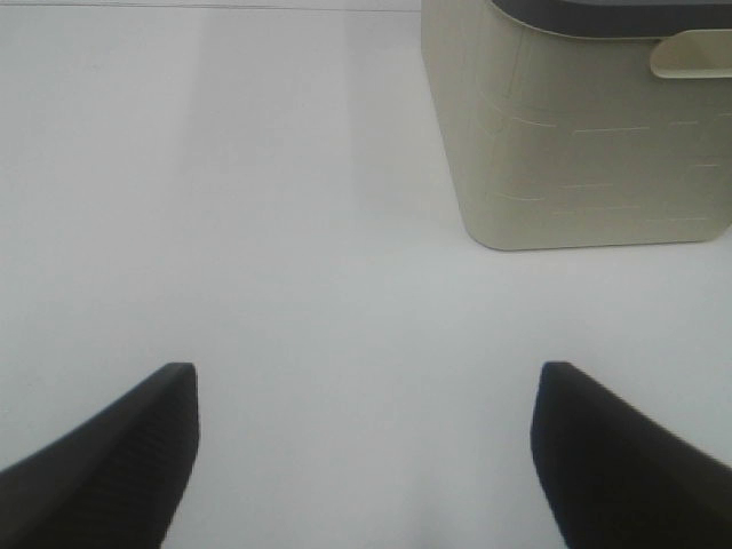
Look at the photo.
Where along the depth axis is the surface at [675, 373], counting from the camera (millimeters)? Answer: 391
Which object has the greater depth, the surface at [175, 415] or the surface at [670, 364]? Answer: surface at [670, 364]
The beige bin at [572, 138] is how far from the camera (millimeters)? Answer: 364
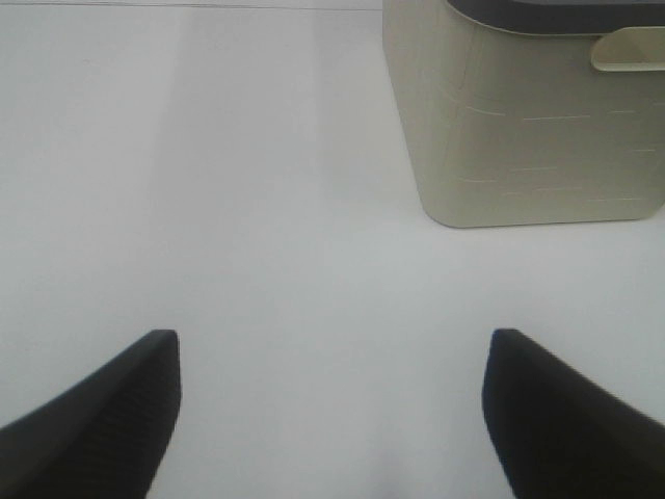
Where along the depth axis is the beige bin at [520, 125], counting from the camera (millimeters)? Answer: 363
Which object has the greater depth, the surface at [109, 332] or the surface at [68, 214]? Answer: surface at [68, 214]
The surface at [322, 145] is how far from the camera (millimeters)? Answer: 509
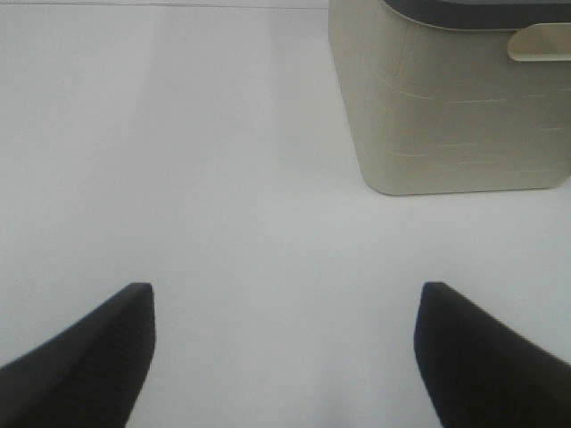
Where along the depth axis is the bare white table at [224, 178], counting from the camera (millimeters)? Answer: 455
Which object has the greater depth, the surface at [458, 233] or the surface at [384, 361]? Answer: surface at [458, 233]
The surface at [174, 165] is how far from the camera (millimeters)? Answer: 464
